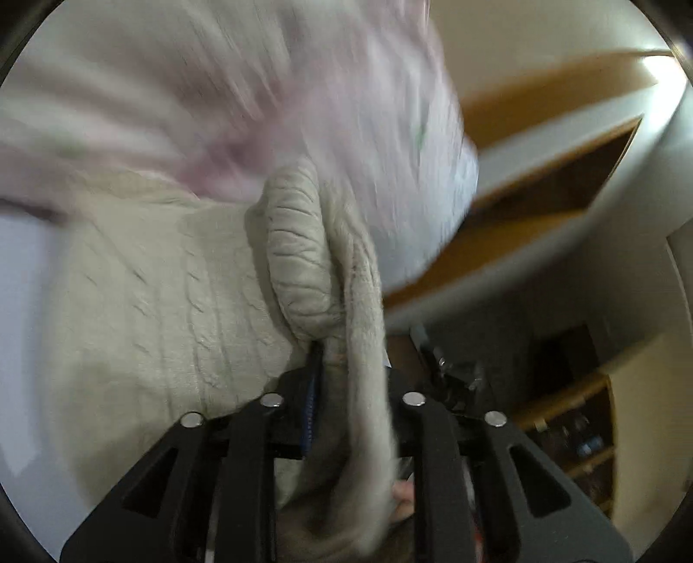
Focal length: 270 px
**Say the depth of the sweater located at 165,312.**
The depth is 0.106 meters.

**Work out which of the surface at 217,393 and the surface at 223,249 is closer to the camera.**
The surface at 217,393 is the nearer one.

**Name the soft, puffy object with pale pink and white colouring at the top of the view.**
a pillow

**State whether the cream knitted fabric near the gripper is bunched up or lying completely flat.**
bunched up

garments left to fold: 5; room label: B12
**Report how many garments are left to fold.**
5 garments

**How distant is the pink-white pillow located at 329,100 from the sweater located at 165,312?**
Just about 0.207 meters.

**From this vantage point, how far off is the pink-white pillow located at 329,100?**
The depth is 0.195 meters.

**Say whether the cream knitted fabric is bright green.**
No, it is not bright green.

